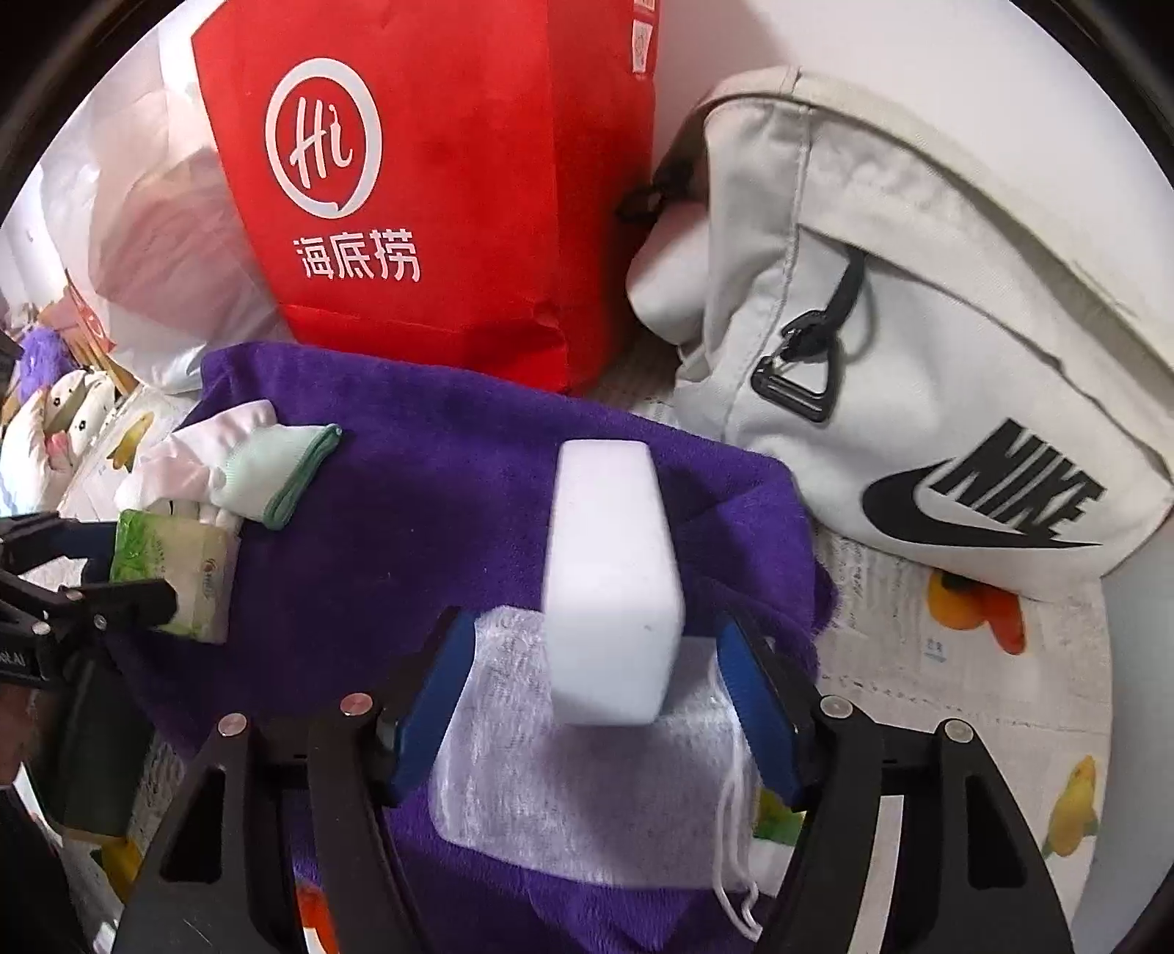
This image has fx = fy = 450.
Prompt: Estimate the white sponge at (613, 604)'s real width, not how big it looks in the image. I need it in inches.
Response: 1.2 inches.

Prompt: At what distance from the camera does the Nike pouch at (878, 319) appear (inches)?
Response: 4.8 inches.

